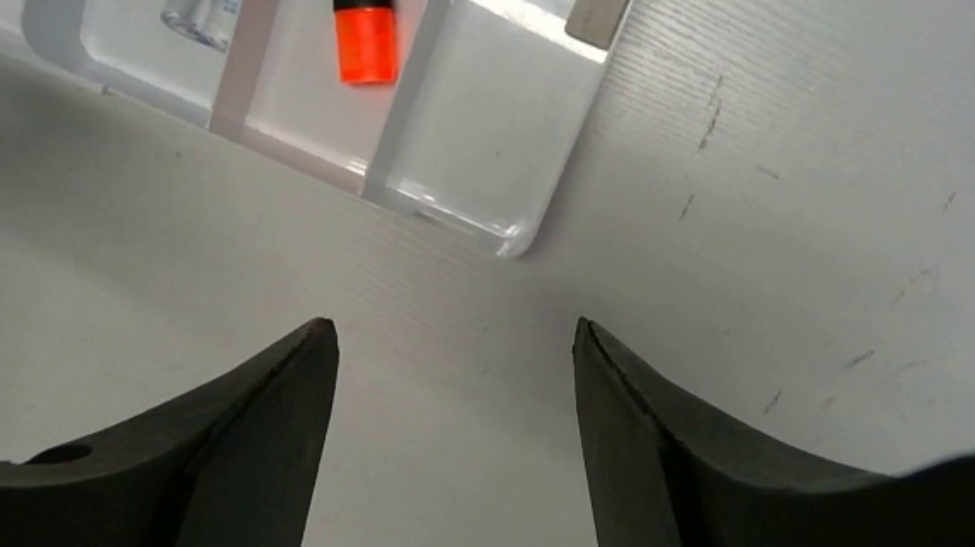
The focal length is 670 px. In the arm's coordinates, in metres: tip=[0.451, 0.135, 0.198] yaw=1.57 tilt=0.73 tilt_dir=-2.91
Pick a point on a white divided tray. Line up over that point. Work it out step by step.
White divided tray: at (466, 147)
Spot straight below the gripper: (546, 228)
Offset right in the image: about -0.039 m
Offset up in the image: about 0.039 m
Image right, in the arm's axes = (cos(yaw), sin(yaw)) = (cos(1.57), sin(1.57)) = (0.001, 1.000)
Image up, in the arm's axes = (-sin(yaw), cos(yaw)) = (-1.000, 0.001)
Move = offset right * image right + offset up * image up = -0.039 * (0.001, 1.000) + 0.039 * (-1.000, 0.001) = (-0.039, -0.039) m
Goal = tip + move = (0.451, 0.135) + (-0.039, -0.039) = (0.412, 0.096) m
Distance to move = sqrt((-0.039)^2 + (-0.039)^2) = 0.055 m
Lined up to begin with (within 0.02 m)? 0.055 >= 0.02, so no
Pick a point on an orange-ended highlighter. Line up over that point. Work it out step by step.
Orange-ended highlighter: at (367, 50)
Spot straight below the gripper: (546, 228)
Offset right in the image: about -0.081 m
Offset up in the image: about 0.083 m
Image right, in the arm's axes = (cos(yaw), sin(yaw)) = (cos(1.57), sin(1.57)) = (0.001, 1.000)
Image up, in the arm's axes = (-sin(yaw), cos(yaw)) = (-1.000, 0.001)
Move = offset right * image right + offset up * image up = -0.081 * (0.001, 1.000) + 0.083 * (-1.000, 0.001) = (-0.083, -0.081) m
Goal = tip + move = (0.451, 0.135) + (-0.083, -0.081) = (0.368, 0.054) m
Distance to move = sqrt((-0.083)^2 + (-0.081)^2) = 0.116 m
Lined up to begin with (within 0.02 m)? 0.116 >= 0.02, so no
